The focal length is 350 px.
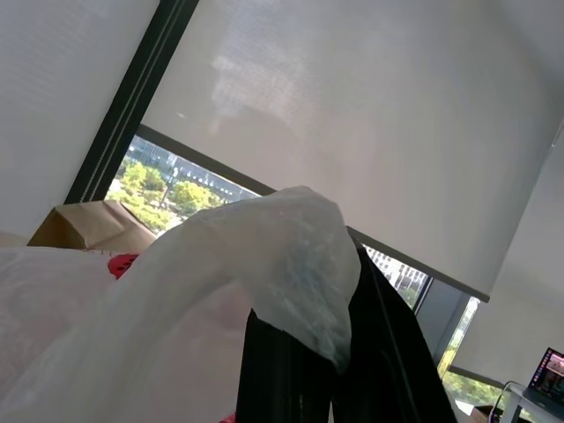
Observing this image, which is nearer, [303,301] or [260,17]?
[303,301]

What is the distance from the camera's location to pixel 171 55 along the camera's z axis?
2.581ft

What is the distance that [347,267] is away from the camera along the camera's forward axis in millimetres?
69

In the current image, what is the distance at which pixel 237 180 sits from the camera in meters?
0.928

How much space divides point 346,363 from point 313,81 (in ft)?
3.166

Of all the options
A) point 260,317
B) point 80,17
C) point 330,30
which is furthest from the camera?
point 330,30

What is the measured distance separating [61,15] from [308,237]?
80.7cm

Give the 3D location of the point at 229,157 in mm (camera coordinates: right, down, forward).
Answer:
(-139, -145, 908)

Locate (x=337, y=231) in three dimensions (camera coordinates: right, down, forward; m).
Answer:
(0.011, 0.004, 0.071)

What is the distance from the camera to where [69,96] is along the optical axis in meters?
0.690

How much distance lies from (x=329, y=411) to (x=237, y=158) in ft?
2.895

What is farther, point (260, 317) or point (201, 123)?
point (201, 123)

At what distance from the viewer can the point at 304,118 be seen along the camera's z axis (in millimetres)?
960

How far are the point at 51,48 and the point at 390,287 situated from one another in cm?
81.3

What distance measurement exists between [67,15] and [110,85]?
13.8cm

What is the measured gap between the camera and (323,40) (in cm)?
92.8

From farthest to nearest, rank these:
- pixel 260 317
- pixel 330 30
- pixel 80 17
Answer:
pixel 330 30
pixel 80 17
pixel 260 317

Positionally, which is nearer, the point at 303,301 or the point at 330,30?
the point at 303,301

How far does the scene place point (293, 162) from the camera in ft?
3.208

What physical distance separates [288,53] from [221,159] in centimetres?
32.7

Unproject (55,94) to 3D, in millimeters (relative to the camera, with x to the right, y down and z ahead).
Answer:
(-451, -234, 677)

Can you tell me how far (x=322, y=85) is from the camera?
37.65 inches

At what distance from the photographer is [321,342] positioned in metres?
0.061
